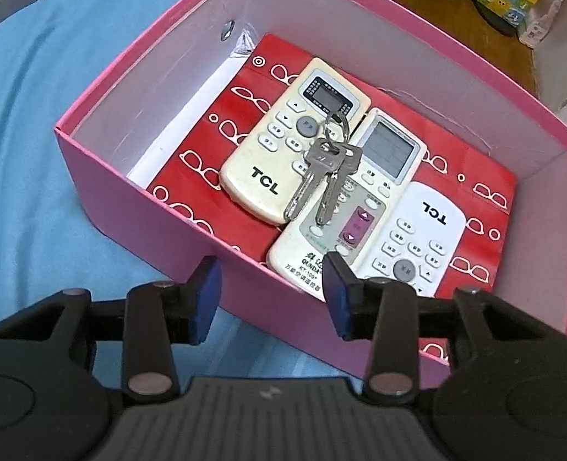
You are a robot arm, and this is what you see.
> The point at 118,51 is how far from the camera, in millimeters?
284 mm
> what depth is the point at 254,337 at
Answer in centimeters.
25 cm
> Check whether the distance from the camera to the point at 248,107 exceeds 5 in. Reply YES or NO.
YES
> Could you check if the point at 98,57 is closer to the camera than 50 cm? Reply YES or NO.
YES
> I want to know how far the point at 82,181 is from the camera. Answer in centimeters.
17 cm
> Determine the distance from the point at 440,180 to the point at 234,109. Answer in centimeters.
16 cm
